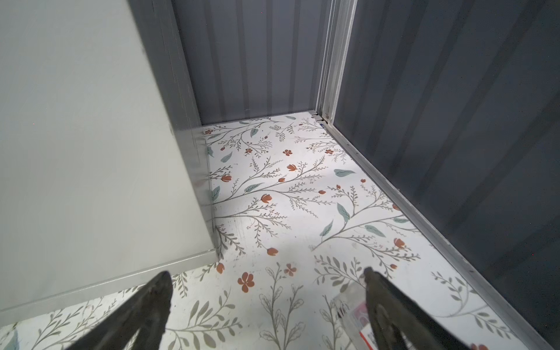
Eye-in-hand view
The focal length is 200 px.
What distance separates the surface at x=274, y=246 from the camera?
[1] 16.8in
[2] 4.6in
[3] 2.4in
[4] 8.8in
[4] 8.8in
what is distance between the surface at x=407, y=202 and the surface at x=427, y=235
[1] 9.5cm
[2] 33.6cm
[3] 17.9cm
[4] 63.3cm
[1] 9.5cm
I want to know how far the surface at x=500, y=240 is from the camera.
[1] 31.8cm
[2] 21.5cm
[2] 21.5cm
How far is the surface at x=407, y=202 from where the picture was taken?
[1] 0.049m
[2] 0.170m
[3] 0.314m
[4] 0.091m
[3] 0.314m
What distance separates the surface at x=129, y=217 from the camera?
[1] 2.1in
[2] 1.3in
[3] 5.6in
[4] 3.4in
[3] 5.6in
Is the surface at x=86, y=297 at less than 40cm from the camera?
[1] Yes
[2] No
[1] Yes
